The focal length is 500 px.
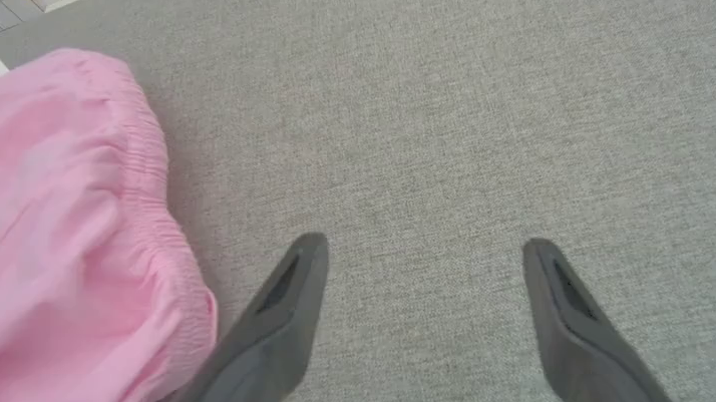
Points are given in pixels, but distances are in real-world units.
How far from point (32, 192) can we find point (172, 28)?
14.6 cm

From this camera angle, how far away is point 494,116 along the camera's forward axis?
191 millimetres

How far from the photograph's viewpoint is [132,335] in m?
0.166

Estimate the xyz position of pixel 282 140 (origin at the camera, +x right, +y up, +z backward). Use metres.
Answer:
(-0.032, 0.026, -0.222)

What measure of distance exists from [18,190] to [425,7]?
18.9 centimetres

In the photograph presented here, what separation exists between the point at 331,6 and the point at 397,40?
5.1 centimetres

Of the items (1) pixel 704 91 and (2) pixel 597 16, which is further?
(2) pixel 597 16

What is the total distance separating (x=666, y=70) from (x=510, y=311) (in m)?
0.111

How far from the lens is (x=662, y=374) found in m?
0.133

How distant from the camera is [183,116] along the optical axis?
0.828 feet

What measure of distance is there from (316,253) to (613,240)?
106 millimetres

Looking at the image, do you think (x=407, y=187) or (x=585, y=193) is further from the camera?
(x=407, y=187)

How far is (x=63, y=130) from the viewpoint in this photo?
0.212 meters

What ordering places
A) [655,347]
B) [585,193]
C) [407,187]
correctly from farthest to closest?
[407,187], [585,193], [655,347]

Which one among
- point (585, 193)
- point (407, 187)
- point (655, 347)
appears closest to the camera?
point (655, 347)

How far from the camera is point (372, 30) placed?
0.240m

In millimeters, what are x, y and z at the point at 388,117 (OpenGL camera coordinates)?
(14, 35, -208)

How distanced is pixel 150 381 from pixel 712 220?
184mm

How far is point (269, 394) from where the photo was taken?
0.077 metres

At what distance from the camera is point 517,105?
0.190 m

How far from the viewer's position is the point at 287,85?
0.239 metres

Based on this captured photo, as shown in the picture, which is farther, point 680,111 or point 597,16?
point 597,16

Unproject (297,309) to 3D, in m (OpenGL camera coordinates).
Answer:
(-0.010, -0.019, -0.088)
